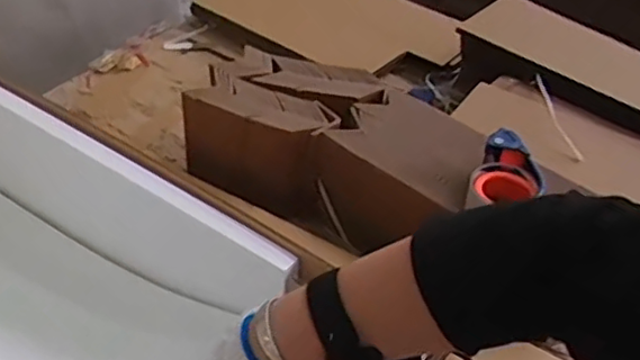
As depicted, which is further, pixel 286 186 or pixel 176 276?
pixel 286 186

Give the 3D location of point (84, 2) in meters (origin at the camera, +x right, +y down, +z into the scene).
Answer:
(-0.635, -0.479, 1.898)

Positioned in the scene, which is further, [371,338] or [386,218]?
[386,218]

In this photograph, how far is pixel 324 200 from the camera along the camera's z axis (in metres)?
1.068

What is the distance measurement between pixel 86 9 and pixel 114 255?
122.0 centimetres

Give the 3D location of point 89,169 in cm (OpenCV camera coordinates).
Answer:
(-26.3, -1.2, 79.9)

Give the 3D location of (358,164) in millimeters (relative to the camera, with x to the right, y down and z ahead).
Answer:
(55, -22, 999)

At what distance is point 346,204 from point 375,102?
19.6 cm

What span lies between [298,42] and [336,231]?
80.6cm

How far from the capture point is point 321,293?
47.1cm

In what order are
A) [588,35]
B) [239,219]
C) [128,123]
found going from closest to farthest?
1. [239,219]
2. [128,123]
3. [588,35]

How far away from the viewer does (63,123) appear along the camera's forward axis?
0.826 meters

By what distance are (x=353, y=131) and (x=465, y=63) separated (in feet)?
1.979

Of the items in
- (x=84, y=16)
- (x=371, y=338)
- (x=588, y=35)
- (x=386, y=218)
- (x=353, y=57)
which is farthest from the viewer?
(x=84, y=16)

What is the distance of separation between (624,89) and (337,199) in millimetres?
596

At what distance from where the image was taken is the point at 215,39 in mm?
1554

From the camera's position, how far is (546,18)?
5.302ft

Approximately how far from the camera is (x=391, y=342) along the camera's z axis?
1.499 ft

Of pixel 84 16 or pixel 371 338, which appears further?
pixel 84 16

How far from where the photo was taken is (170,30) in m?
1.598

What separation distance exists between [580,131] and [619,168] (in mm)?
92

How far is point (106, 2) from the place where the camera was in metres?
1.933

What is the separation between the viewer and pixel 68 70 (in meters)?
1.892
